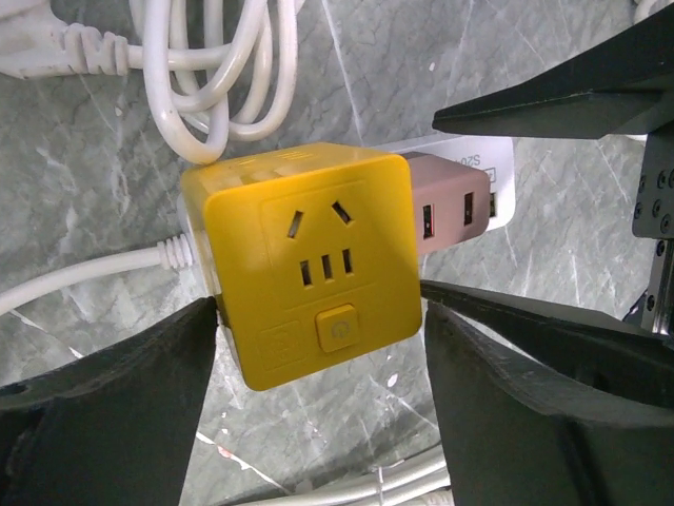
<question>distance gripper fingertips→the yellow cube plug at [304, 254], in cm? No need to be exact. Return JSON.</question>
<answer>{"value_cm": 3}</answer>
